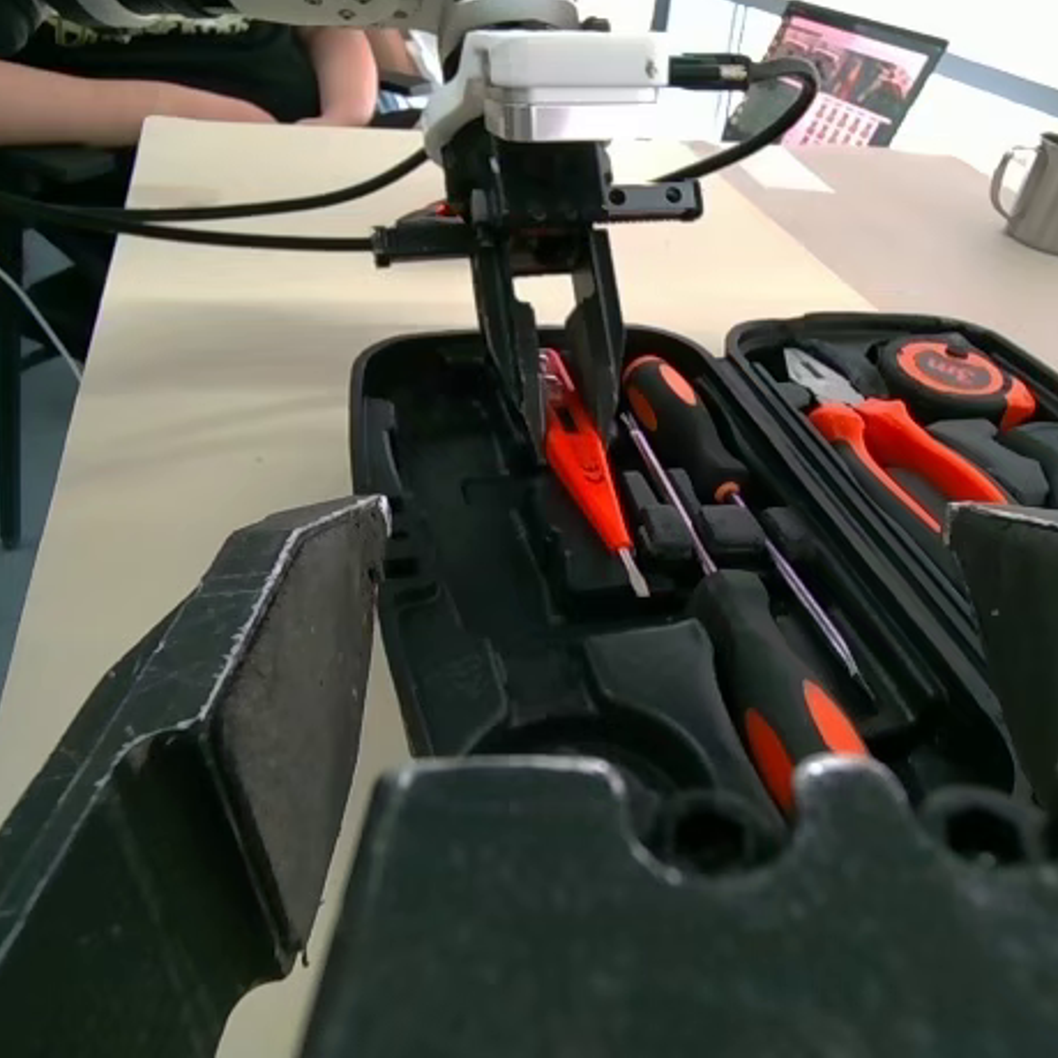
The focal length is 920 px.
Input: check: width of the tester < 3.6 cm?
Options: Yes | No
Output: Yes
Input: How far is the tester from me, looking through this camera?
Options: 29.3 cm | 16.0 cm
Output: 29.3 cm
